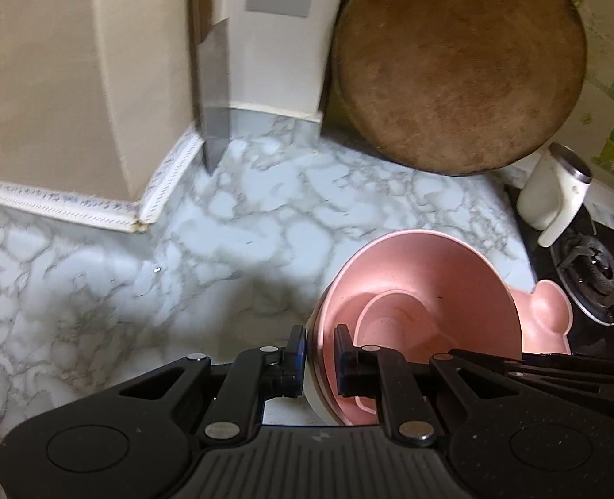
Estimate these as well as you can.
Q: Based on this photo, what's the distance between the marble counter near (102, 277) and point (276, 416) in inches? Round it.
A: Close to 9 in.
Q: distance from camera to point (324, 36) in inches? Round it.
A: 14 in or so.
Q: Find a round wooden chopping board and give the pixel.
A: (461, 65)
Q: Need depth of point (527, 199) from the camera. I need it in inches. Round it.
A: 17 in from the camera.
